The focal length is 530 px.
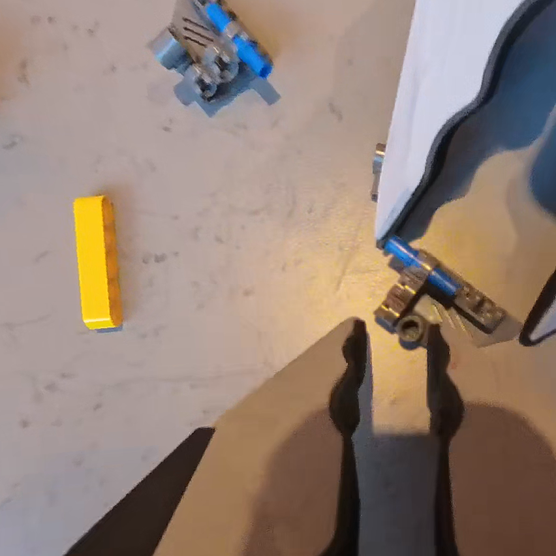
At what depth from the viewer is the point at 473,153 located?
0.543 feet

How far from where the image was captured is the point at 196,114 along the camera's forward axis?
7.36 inches

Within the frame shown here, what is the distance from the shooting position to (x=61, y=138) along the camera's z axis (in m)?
0.194

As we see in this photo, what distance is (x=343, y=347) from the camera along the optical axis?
116 millimetres

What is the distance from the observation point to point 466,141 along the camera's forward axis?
0.167 metres

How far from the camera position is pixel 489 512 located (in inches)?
2.68

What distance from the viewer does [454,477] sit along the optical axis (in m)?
0.076

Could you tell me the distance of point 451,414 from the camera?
0.311 ft
